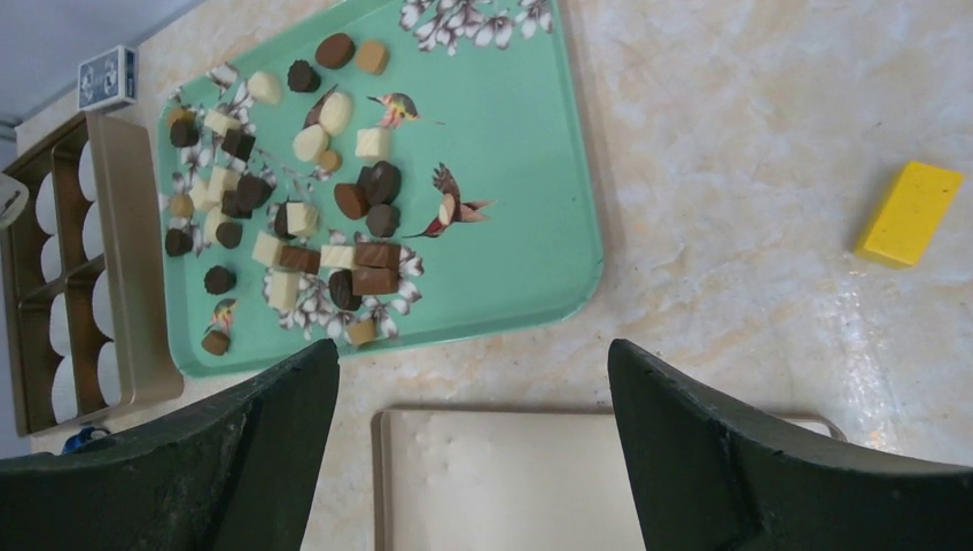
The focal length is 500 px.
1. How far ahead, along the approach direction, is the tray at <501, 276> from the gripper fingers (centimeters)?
15.9 cm
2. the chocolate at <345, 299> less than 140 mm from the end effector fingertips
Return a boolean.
false
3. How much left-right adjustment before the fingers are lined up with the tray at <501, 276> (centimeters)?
1.6 cm right
